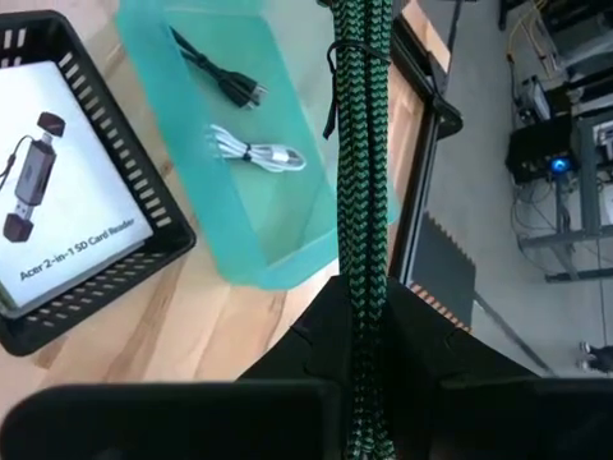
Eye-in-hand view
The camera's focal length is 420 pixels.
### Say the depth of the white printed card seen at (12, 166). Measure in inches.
The z-distance from the camera to the white printed card seen at (12, 166) is 8.8 inches.

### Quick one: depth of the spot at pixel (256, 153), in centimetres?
The spot at pixel (256, 153) appears at a camera distance of 37.1 centimetres.

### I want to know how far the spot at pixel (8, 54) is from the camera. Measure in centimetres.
The range from the camera to the spot at pixel (8, 54) is 23.6 centimetres.

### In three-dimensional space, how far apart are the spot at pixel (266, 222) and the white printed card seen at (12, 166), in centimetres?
The direct distance between the spot at pixel (266, 222) and the white printed card seen at (12, 166) works out to 19.8 centimetres.

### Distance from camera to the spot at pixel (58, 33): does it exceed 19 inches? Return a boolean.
false

